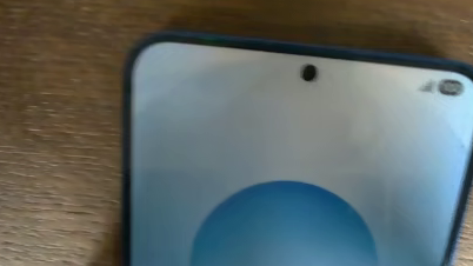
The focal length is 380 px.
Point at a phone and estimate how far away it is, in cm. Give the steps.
Position in the image: (302, 144)
Edges: (124, 216), (460, 221)
Apparent span = sqrt((460 - 124)**2 + (221 - 216)**2) = 336 px
Real span ~ 7.7 cm
Depth = focal length * real span / apparent span = 380 * 7.7 / 336 = 8.7 cm
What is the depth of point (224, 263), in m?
0.090
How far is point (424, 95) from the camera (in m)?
0.078
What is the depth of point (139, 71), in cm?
7.8
